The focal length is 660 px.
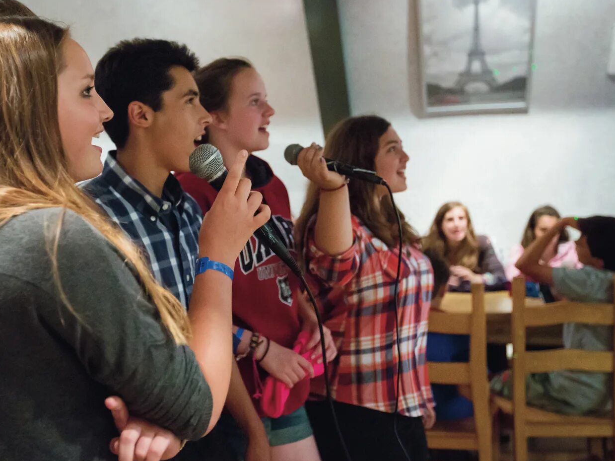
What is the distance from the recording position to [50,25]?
91 cm

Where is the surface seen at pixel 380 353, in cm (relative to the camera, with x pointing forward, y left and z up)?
(183, -20, -33)

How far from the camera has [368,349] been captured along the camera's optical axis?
1.83 m

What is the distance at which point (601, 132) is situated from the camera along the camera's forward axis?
3.83 m

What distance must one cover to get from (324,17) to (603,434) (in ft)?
7.51

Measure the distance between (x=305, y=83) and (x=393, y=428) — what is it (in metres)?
2.38

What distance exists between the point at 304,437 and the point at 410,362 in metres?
0.40

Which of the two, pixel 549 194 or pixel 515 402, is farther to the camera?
pixel 549 194

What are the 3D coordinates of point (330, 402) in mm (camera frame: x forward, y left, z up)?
(1494, -50, -384)

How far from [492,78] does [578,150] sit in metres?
0.67

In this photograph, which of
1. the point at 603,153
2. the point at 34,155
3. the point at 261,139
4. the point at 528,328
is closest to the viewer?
the point at 34,155

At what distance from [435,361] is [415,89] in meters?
1.89

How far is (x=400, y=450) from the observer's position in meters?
1.79

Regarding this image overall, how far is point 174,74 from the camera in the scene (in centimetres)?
145

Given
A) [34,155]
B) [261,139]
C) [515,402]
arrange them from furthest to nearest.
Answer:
1. [515,402]
2. [261,139]
3. [34,155]

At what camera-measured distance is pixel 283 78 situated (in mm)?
3723

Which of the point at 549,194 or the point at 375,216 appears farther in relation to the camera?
the point at 549,194

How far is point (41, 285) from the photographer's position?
716 millimetres

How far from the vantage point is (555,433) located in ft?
8.00

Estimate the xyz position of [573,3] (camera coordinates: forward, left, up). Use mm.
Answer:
(3477, -1355, 1164)

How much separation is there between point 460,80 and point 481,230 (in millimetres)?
944

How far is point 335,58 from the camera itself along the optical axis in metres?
3.57
